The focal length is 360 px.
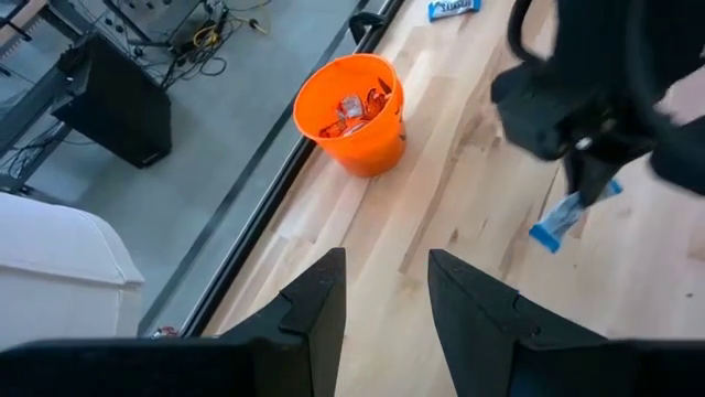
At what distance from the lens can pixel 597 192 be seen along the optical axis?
30.1 cm

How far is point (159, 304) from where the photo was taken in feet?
5.679

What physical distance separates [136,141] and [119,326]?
7.270 ft

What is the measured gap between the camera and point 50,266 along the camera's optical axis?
0.209 m

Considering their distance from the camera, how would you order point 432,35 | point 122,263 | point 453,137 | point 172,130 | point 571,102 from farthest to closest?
point 172,130
point 432,35
point 453,137
point 122,263
point 571,102

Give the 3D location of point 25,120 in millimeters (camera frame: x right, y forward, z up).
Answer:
(-1941, 2079, 476)

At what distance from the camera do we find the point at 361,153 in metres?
0.470

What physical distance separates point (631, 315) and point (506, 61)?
0.379 metres

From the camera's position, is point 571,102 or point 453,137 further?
point 453,137

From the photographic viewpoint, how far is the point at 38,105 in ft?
6.716

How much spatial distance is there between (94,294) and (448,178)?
40.1 centimetres

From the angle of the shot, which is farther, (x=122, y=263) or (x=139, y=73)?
(x=139, y=73)

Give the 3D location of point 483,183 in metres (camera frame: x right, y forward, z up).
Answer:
(0.165, 0.461, 0.023)

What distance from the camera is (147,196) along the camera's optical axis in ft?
7.052

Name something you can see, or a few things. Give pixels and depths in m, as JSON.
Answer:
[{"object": "orange basket", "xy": [350, 110], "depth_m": 0.509}]

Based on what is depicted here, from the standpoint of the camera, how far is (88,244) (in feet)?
0.772

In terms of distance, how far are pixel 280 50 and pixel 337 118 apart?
205.8 cm

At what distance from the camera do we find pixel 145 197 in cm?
215.4
